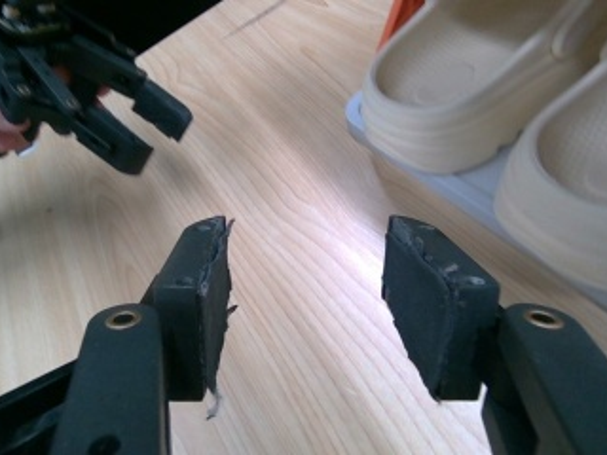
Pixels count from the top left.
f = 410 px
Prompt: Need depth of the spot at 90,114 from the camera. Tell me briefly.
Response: It's about 212 mm away.

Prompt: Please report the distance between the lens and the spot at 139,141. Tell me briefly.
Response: Around 219 mm.

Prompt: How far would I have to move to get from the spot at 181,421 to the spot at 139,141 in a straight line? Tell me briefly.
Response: Estimated: 156 mm.

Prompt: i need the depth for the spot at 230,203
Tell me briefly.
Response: I'd say 298 mm.

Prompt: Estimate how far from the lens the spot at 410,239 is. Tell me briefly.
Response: 91 mm or so.

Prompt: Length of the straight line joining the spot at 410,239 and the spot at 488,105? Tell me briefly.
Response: That's roughly 155 mm.

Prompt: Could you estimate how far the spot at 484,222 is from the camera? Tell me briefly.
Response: I'd estimate 237 mm.

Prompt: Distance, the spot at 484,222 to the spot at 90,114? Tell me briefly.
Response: Straight line: 224 mm.

